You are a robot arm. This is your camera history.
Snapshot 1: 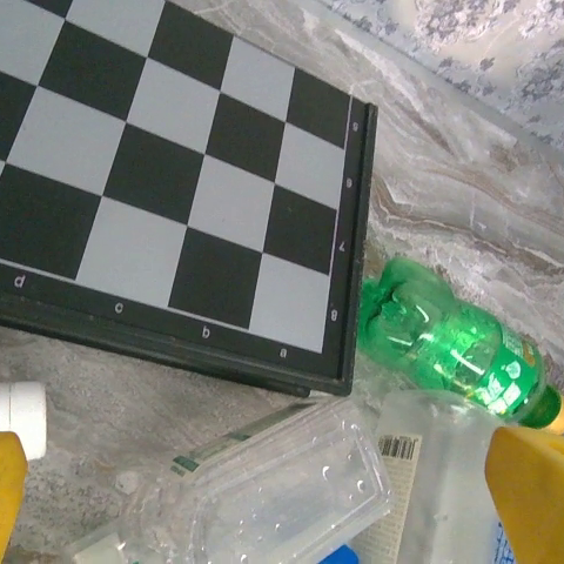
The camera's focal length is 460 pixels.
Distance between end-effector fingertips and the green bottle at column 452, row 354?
19.0cm
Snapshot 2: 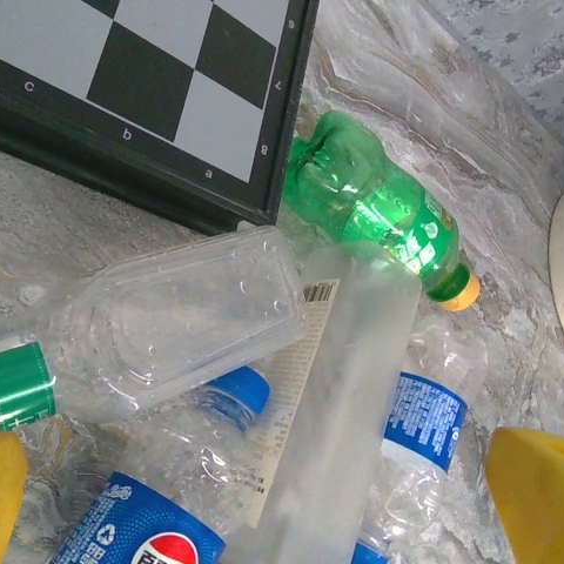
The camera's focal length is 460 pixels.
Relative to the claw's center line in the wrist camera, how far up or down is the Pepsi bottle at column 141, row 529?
down 7.9cm
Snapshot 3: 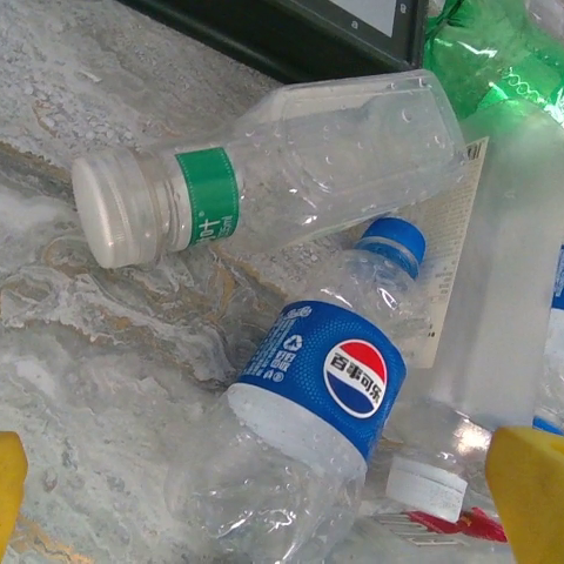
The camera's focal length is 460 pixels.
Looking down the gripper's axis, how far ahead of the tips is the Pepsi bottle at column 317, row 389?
5.3cm
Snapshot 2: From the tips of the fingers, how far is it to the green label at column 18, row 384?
9.7cm
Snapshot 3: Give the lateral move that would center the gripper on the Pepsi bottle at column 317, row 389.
right 2.1cm
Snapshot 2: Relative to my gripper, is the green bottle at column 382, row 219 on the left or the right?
right
